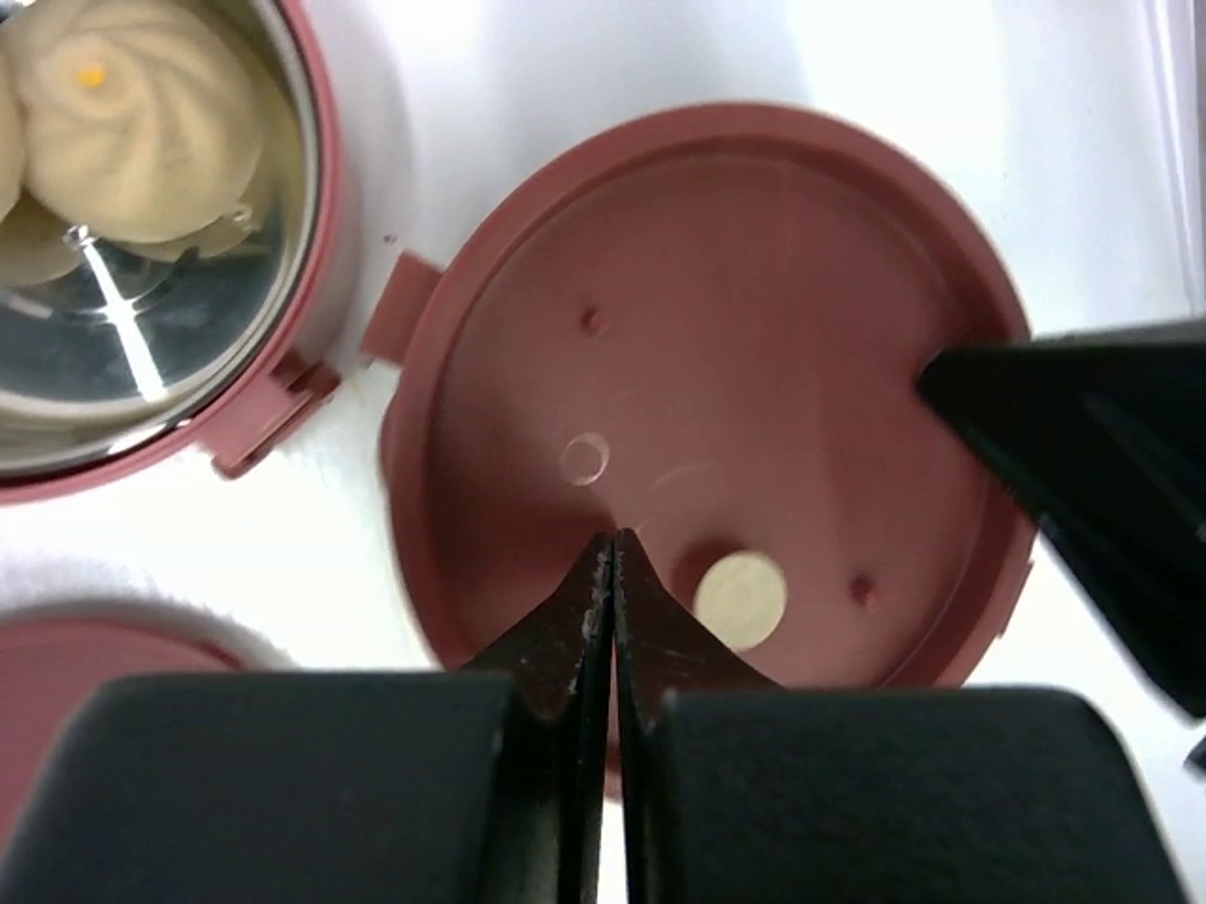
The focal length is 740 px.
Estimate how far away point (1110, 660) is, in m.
0.309
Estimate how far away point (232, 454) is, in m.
0.158
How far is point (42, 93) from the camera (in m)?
0.161
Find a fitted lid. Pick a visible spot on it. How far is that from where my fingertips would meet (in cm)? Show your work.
Where the fingertips would meet: at (605, 547), depth ≈ 14.9 cm
Fitted lid: at (754, 339), depth ≈ 15.4 cm
Forward = object depth − fingertip depth = 15.4 − 14.9 = 0.5 cm
Right of the fingertips ≈ 3.1 cm
Down from the fingertips ≈ -4.3 cm
Total distance = √(forward² + right² + down²) = √(0.5² + 3.1² + (-4.3)²) = 5.3 cm
